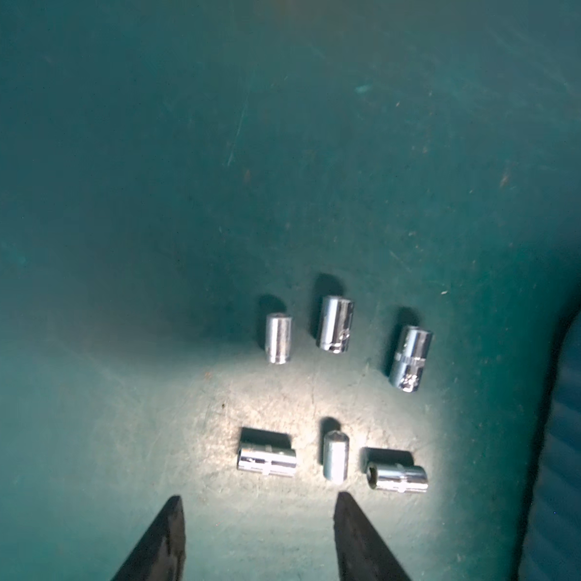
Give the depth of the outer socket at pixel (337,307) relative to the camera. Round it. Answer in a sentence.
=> As far as I can tell, the outer socket at pixel (337,307) is 5 in from the camera.
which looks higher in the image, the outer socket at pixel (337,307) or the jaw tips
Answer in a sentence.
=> The outer socket at pixel (337,307) is higher in the image.
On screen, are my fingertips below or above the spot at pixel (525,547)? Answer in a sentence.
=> In the 2D image, the fingertips are above the spot at pixel (525,547).
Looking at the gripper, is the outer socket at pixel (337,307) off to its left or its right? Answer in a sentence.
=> Relative to the gripper, the outer socket at pixel (337,307) is on the right.
